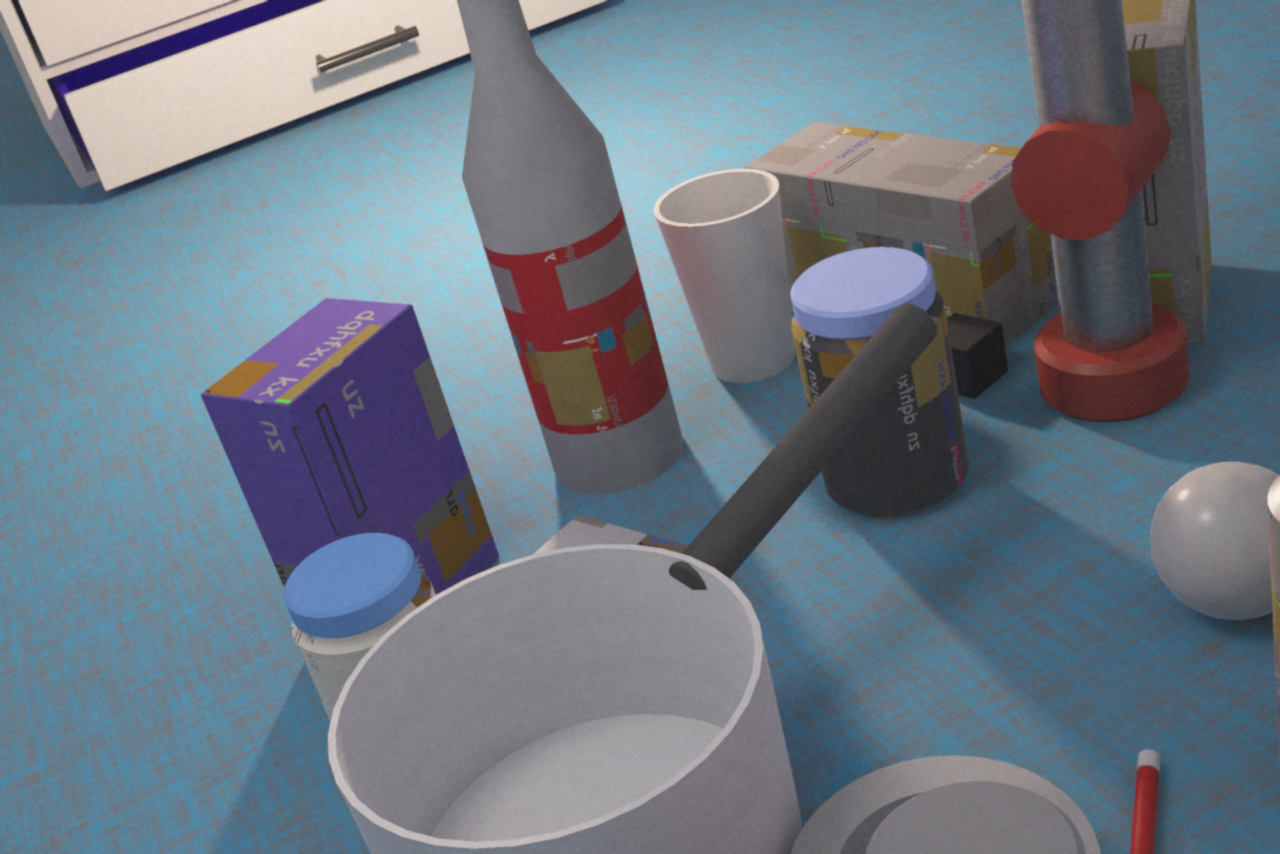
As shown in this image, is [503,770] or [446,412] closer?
[503,770]

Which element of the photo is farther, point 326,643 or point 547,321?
point 547,321

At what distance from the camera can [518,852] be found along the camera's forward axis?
1.792 ft

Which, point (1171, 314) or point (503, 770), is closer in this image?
point (503, 770)

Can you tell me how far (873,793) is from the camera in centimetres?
62.4

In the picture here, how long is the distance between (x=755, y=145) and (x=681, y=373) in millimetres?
348

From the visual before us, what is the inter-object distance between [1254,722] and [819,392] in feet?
0.827

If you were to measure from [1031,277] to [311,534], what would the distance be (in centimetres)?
43.3

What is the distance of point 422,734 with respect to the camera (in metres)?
0.686

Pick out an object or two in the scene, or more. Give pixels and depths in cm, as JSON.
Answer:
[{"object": "jar", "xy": [918, 410], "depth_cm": 77.9}, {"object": "pot", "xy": [599, 682], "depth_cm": 72.0}]

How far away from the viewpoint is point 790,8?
1.550m

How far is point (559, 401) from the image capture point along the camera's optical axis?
0.870 meters

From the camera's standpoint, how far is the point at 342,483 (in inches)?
29.96

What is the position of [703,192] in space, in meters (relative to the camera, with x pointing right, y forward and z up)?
(0.038, 0.963, 0.139)

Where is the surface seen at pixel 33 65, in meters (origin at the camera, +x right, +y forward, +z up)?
(-0.574, 1.535, 0.342)

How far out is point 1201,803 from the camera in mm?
614

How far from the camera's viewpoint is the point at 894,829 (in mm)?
459

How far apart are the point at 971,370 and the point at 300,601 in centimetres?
38.9
